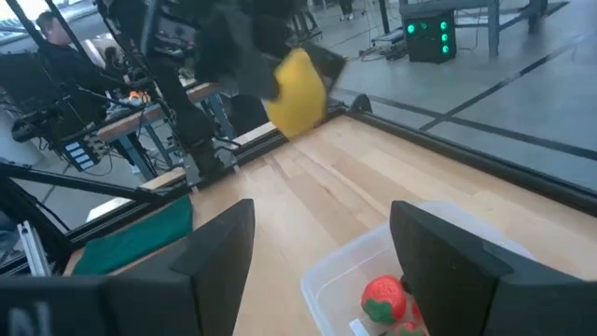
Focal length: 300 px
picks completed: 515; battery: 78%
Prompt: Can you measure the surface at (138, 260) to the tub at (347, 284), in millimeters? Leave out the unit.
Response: 427

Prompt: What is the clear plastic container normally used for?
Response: Holding or storing things

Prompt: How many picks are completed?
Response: 515 picks

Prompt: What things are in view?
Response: A wooden table, a clear plastic tub with red strawberry-like items, a green cloth, a blurry yellow object, dark gripper fingers, a black box with green lights, and a person in the background.

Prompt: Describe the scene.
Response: A wooden worktop in a workshop-like room holds a clear plastic tub with red strawberry-like items in it and a folded green cloth. Another robot arm appears to be holding a blurry yellow object above the table. In the background, a person in dark clothing is near another workbench.

